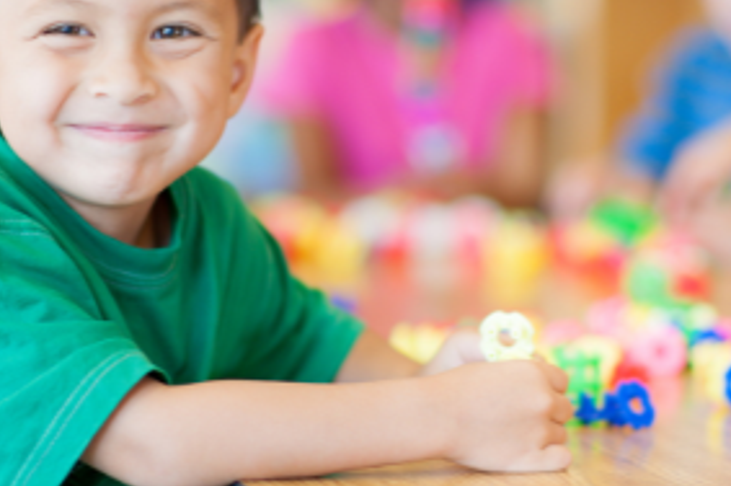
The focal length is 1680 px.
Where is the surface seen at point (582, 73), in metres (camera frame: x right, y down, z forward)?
(0.44, -0.35, 3.42)

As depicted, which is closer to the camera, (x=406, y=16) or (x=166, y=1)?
(x=166, y=1)

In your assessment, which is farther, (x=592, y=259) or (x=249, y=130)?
(x=249, y=130)

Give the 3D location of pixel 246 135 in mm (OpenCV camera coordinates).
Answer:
(-249, -226, 3550)

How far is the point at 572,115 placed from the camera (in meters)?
3.45

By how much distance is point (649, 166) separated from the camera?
9.60ft

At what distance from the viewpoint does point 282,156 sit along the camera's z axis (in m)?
3.46

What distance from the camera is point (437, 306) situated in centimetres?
178

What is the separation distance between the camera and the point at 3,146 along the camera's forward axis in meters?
1.13

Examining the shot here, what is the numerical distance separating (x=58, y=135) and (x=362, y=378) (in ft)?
1.03

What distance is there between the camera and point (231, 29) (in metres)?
1.13

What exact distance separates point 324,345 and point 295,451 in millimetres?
279

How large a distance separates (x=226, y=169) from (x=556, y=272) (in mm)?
1574

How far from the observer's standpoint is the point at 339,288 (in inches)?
76.5

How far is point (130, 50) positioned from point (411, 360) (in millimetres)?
350

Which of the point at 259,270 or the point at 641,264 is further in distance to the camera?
the point at 641,264

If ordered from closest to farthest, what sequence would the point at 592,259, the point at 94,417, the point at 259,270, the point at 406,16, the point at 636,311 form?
1. the point at 94,417
2. the point at 259,270
3. the point at 636,311
4. the point at 592,259
5. the point at 406,16

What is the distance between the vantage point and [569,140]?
11.4 feet

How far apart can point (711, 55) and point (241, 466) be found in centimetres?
213

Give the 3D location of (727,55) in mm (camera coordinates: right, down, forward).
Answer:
(641, -331, 2950)

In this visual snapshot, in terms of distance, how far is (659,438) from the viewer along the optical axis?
3.76 feet

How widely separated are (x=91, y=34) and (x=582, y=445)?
1.37ft

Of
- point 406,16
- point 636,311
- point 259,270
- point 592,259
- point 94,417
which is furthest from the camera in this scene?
point 406,16
